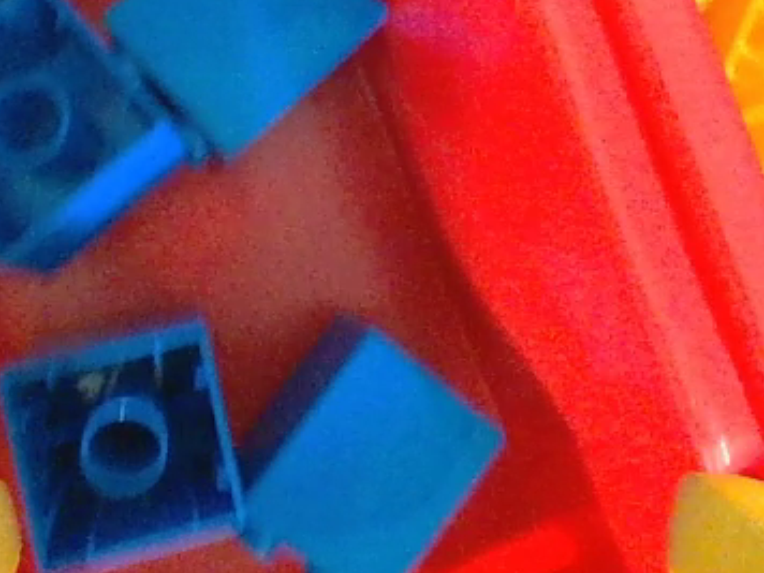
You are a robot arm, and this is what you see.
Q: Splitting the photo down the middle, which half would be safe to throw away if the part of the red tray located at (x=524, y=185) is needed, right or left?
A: Left.
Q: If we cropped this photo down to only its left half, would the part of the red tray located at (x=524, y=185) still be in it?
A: No.
